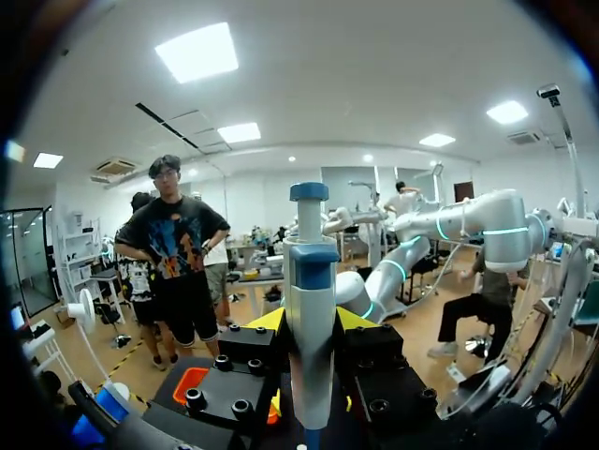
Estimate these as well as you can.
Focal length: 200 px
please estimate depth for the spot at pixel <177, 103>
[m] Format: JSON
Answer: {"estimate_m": 1.44}
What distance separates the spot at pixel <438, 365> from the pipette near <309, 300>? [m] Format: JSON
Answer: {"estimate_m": 1.85}
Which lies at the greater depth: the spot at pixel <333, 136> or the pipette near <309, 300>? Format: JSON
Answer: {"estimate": "spot at pixel <333, 136>"}
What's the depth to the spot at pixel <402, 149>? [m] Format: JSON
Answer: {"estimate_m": 3.81}
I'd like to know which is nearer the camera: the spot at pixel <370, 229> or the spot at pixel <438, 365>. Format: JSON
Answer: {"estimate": "spot at pixel <438, 365>"}
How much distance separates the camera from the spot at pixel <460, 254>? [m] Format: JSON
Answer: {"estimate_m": 4.16}
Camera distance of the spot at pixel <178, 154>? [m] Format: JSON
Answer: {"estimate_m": 2.87}
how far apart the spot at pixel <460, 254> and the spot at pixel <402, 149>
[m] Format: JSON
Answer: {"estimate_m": 3.11}
